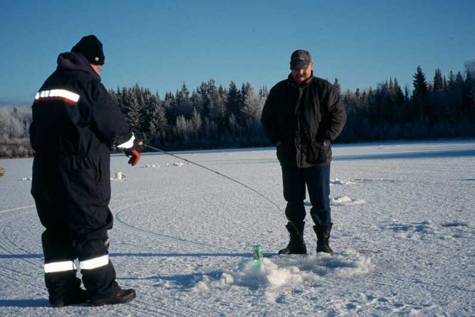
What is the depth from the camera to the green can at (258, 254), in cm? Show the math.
Edges: (257, 244), (258, 262)
Real size parallel to the image plane ≈ 15.3 cm
Size in pixels = √((258 − 257)² + (262 − 244)²) = 18 px
Focal length ≈ 410 px
Distance from the camera = focal length × real size / size in pixels = 410 × 15.3 / 18 = 348.5 cm
